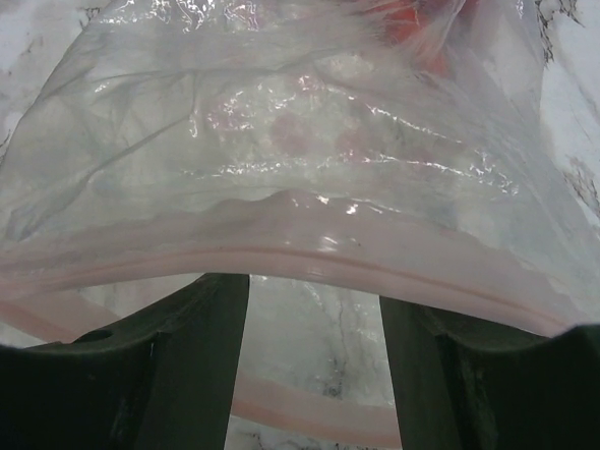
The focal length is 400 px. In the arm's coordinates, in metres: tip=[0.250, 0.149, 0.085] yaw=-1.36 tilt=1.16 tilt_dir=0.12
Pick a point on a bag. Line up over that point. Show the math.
Bag: at (312, 123)
Where the gripper would land: (289, 281)
Offset right in the image ≈ 0.012 m
Offset up in the image ≈ 0.094 m
Image right, in the arm's axes = (cos(yaw), sin(yaw)) = (cos(-1.36), sin(-1.36)) = (0.209, -0.978)
Image up, in the arm's axes = (-sin(yaw), cos(yaw)) = (0.978, 0.209)
Move = offset right × image right + offset up × image up = 0.012 × (0.209, -0.978) + 0.094 × (0.978, 0.209) = (0.094, 0.008) m
Goal = tip + move = (0.250, 0.149) + (0.094, 0.008) = (0.344, 0.157) m
Distance to move = √(0.094² + 0.008²) = 0.094 m
Lined up to begin with (within 0.02 m)? 0.094 ≥ 0.02, so no
